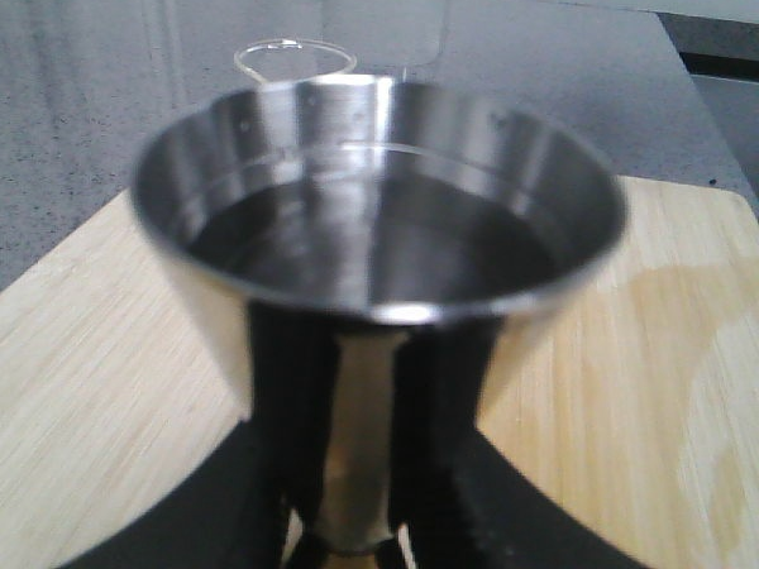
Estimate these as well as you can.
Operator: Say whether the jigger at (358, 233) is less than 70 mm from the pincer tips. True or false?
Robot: true
